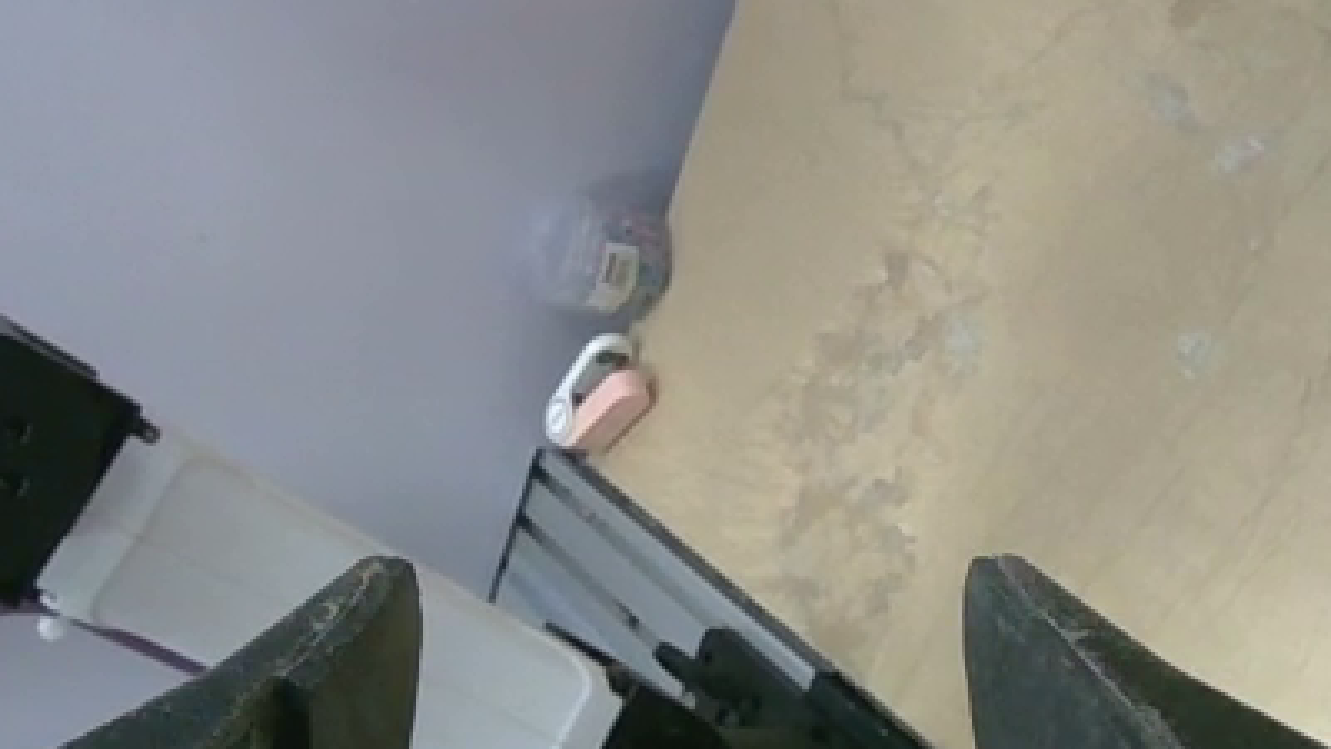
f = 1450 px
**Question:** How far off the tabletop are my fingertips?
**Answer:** 33.7 cm

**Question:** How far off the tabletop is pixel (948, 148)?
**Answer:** 0.0 cm

